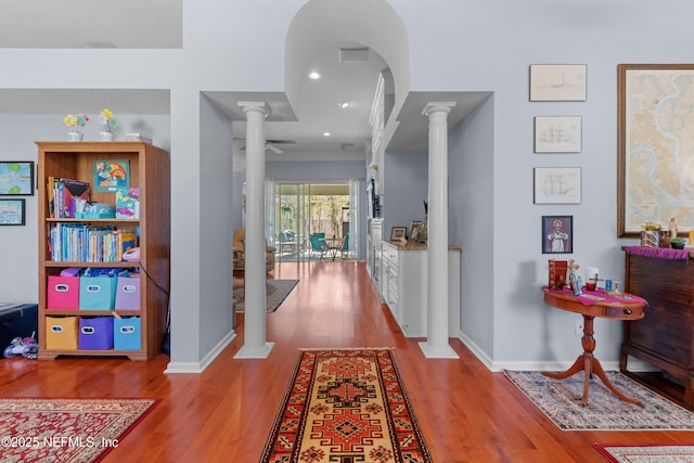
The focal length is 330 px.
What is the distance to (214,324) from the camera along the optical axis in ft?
9.80

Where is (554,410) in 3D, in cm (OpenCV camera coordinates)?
(132, 113, 210)

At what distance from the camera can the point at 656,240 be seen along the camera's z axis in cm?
241

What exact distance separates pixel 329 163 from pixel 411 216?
190 inches

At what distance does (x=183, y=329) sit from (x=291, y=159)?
24.1 ft

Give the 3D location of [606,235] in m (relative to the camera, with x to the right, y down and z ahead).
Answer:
(2.10, 0.04, 2.68)

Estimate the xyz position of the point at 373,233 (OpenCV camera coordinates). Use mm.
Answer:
(529, 43, 6602)

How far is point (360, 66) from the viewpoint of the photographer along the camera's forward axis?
177 inches

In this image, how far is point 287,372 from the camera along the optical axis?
2.64 m

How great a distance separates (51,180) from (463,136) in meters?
3.81

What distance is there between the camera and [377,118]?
5.76 metres

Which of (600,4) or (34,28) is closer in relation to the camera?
(600,4)

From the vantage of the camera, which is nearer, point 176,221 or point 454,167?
point 176,221

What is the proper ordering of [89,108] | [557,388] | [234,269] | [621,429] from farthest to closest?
1. [234,269]
2. [89,108]
3. [557,388]
4. [621,429]

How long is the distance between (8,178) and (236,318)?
2703mm

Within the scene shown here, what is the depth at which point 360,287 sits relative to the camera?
587 cm

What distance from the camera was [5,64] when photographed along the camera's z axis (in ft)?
8.52

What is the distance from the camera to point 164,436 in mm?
1851

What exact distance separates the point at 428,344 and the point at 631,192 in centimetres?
208

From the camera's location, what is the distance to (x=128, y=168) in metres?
3.09

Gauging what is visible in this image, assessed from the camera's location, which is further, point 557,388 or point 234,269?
point 234,269

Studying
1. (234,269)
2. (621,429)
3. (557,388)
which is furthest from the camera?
(234,269)

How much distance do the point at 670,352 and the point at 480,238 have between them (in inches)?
57.1
